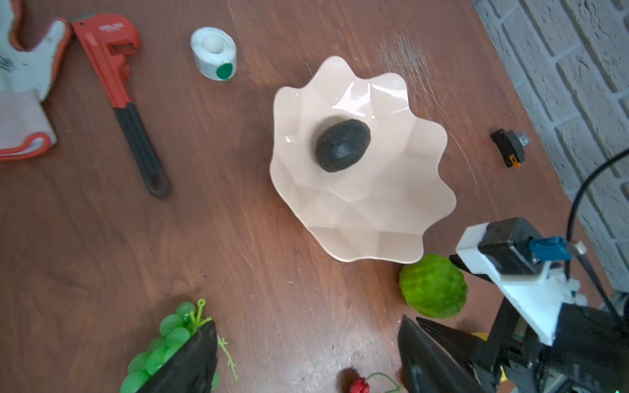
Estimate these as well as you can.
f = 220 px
**what is distance of the spot at x=173, y=218 to the camera
A rough figure will do. Tell me briefly.**
254 millimetres or so.

**How far away does the red pipe wrench seen at x=118, y=92 sit from the point where this was shot? A rough figure will do. Answer in a sentence.**
Its depth is about 258 millimetres.

**What distance separates the white tape roll seen at x=215, y=53 from the bumpy green ball seen at x=433, y=285? A rough figure will do. Tell me briefly.**
Somewhere around 397 millimetres.

**The blackish avocado seen at x=341, y=144 is how far from the camera? A rough figure will do. Tell me briefly.**
Around 282 millimetres.

